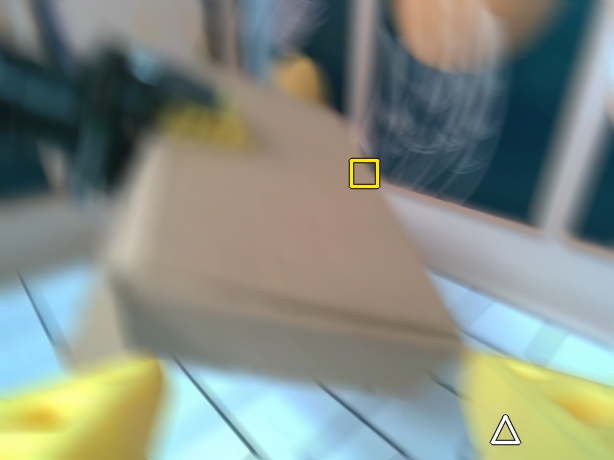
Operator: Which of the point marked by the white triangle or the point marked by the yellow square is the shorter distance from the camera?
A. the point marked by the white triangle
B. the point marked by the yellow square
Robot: A.
